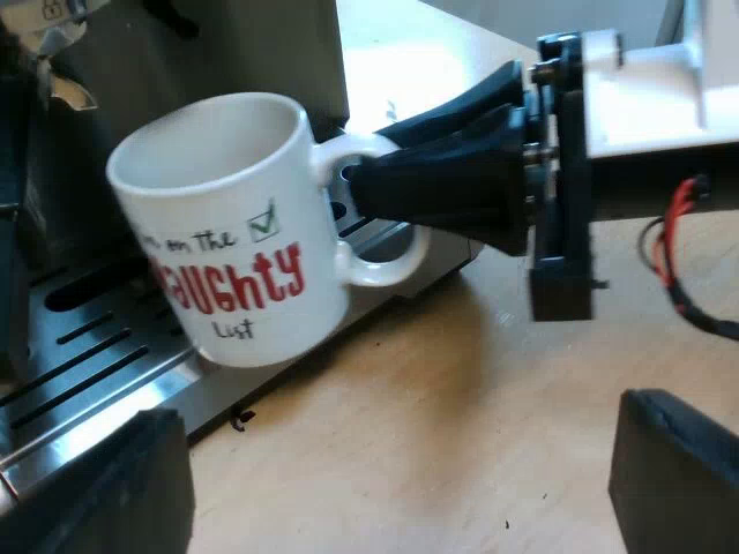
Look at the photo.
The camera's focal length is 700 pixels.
Would you say the mug at (231, 231) or the drip tray at (104, 346) is farther from the camera? drip tray
Would you say the spot at pixel (169, 248) or the spot at pixel (337, 275) is farther from the camera? spot at pixel (337, 275)
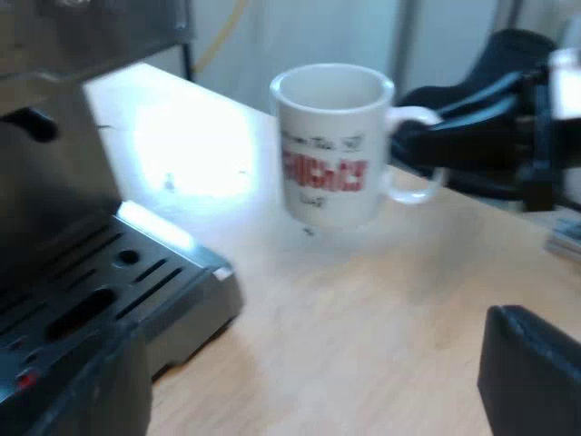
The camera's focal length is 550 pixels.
Would you say the bench at (381, 300) or the espresso machine at (46, 136) is farther from the camera? bench
Would you say the spot at pixel (403, 368) or the spot at pixel (315, 33) is farther from the camera? spot at pixel (315, 33)
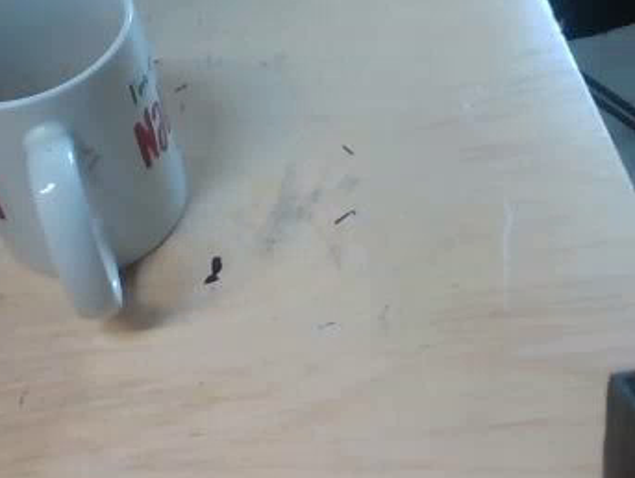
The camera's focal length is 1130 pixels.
Would you say the mug at (45, 128) or the spot at pixel (387, 236) is farther from the camera? spot at pixel (387, 236)
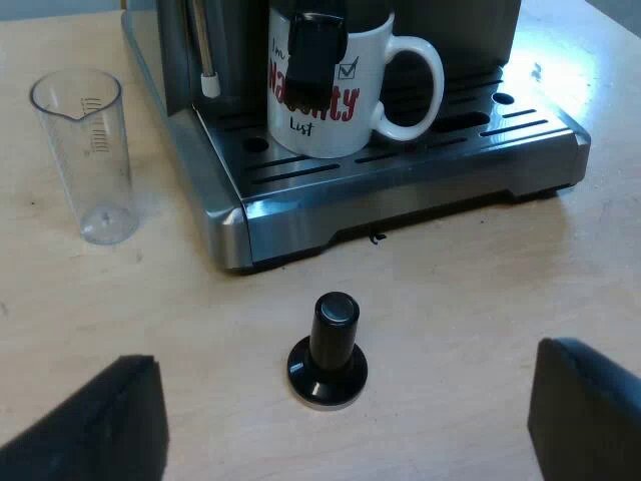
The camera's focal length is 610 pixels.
Would you say the tamper at (331, 346) or the mug at (366, 121) is farther from the camera? mug
